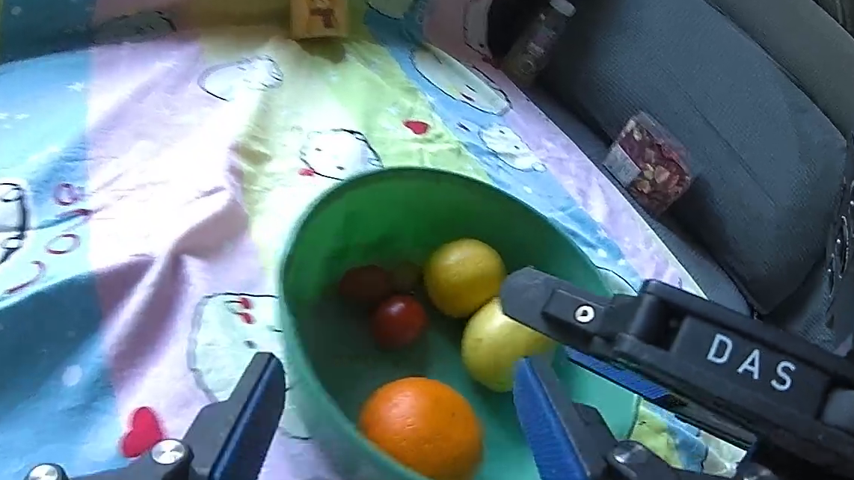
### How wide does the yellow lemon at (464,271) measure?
5.2 cm

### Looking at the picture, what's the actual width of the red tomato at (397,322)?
3.4 cm

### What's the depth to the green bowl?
29.2 cm

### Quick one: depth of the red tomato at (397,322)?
26.4 cm

